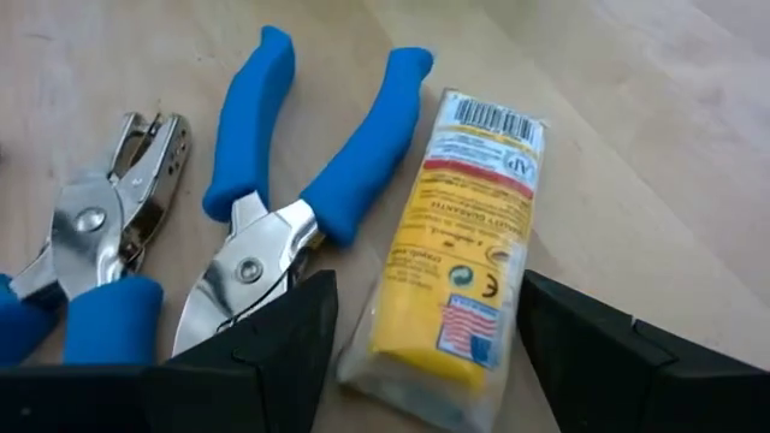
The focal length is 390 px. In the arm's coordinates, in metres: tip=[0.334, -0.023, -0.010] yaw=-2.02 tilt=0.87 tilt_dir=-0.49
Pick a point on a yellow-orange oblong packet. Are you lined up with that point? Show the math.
Yellow-orange oblong packet: pixel (454, 271)
Going straight down, the gripper lands at: (425, 285)
Error right in the picture ≈ 0.002 m
Error up in the picture ≈ -0.007 m, after correcting for the viewing angle (in raw pixels, the point is above the landing spot)
Picture right, in the arm's axes = (cos(yaw), sin(yaw)) = (cos(-2.02), sin(-2.02)) = (-0.434, -0.901)
Picture up, in the arm's axes = (-sin(yaw), cos(yaw)) = (0.901, -0.434)
Move = error right × picture right + error up × picture up = 0.002 × (-0.434, -0.901) + (-0.007) × (0.901, -0.434) = (-0.007, 0.001) m
Target = tip + move = (0.334, -0.023) + (-0.007, 0.001) = (0.327, -0.022) m
Distance to move = √((-0.007)² + 0.001²) = 0.007 m
Lined up (within 0.02 m)? 0.007 < 0.02, so yes
